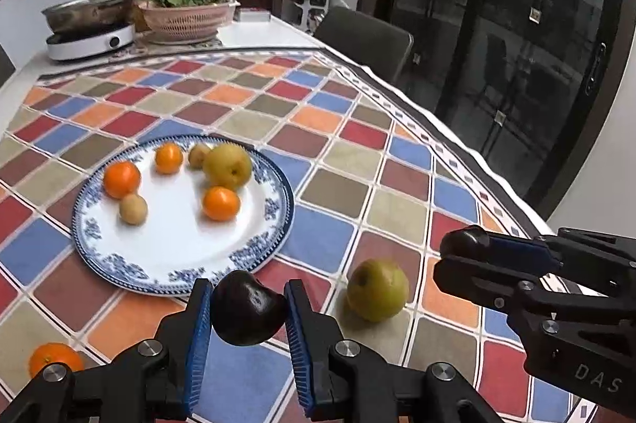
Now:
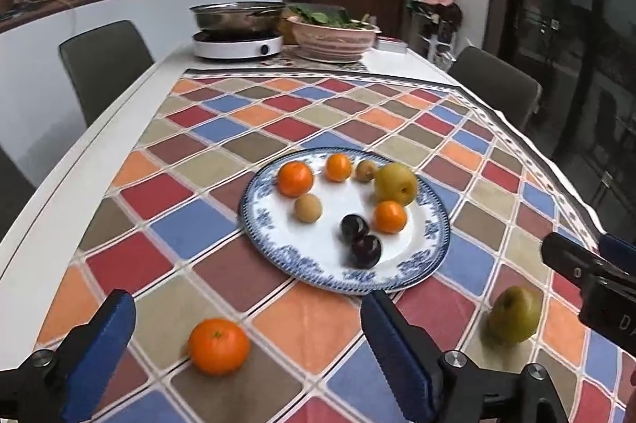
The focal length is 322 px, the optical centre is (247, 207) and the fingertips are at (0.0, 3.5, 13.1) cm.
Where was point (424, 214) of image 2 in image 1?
[264, 193]
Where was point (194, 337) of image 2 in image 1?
[32, 364]
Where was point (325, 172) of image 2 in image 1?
[155, 166]
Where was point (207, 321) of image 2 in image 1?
[42, 346]
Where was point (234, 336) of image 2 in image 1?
[64, 358]
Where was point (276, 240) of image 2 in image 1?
[102, 250]
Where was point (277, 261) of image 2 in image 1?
[103, 273]
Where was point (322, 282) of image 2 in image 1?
[147, 288]
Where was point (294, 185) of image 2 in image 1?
[120, 187]
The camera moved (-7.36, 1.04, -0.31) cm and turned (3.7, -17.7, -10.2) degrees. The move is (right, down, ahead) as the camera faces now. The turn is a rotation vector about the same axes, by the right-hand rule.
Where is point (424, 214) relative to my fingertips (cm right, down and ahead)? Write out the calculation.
Same point in image 1: (264, 193)
Lens distortion: too large to triangulate
Depth ≈ 30.5 cm
Right of the camera ≈ 18.7 cm
Down from the camera ≈ 0.8 cm
From the fingertips = (right, down, depth) − fingertips = (18.7, 0.8, 30.5) − (0.0, 3.5, 13.1) = (18.7, -2.7, 17.4) cm
Is that point where the fingertips would close? no
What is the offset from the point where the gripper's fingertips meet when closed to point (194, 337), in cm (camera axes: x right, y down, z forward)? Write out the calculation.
Same point in image 1: (32, 364)
Lens distortion: too large to triangulate
Depth ≈ 19.5 cm
Right of the camera ≈ -3.4 cm
Down from the camera ≈ 8.4 cm
From the fingertips = (right, down, depth) − fingertips = (-3.4, 8.4, 19.5) − (0.0, 3.5, 13.1) = (-3.4, 4.9, 6.4) cm
Is that point where the fingertips would close? no
